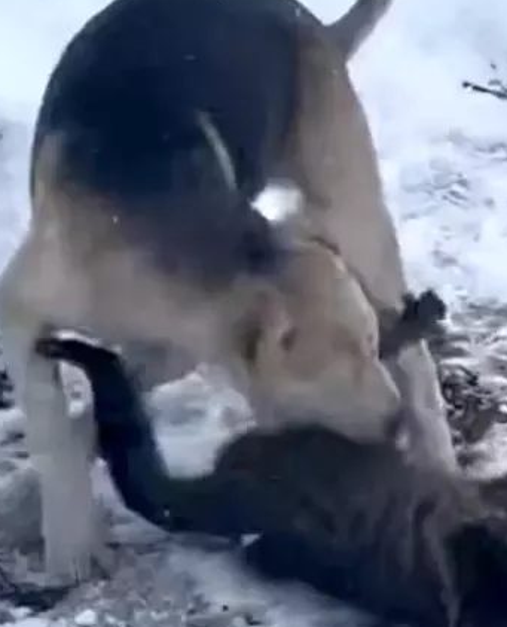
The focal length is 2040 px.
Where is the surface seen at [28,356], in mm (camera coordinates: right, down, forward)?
(-437, 84, 3964)

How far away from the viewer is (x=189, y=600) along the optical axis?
4006 millimetres

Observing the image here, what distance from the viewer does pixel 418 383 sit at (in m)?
4.16

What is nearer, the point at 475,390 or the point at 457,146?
the point at 475,390

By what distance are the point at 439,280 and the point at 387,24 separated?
1374 mm

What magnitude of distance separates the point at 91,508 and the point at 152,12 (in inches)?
39.4

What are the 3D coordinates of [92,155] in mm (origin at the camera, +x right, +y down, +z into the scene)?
(-306, -300, 3891)

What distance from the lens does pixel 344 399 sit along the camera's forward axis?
150 inches

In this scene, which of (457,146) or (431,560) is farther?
(457,146)

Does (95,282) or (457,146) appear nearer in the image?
(95,282)

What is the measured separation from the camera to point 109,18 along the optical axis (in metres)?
4.15

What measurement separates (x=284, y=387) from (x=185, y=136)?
522mm

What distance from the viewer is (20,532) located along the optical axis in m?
4.19

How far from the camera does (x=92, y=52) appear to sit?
406 cm

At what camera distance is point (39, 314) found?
3.91 m

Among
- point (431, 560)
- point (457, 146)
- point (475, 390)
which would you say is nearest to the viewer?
point (431, 560)

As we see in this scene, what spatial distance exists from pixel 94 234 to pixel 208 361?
12.7 inches

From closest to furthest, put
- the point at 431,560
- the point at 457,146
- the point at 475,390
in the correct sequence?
1. the point at 431,560
2. the point at 475,390
3. the point at 457,146

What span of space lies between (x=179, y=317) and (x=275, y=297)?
20 centimetres

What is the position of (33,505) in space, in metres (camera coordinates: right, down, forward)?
(-0.46, 0.40, 4.26)

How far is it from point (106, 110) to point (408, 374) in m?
0.82

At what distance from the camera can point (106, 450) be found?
3.93 meters

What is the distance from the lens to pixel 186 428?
177 inches
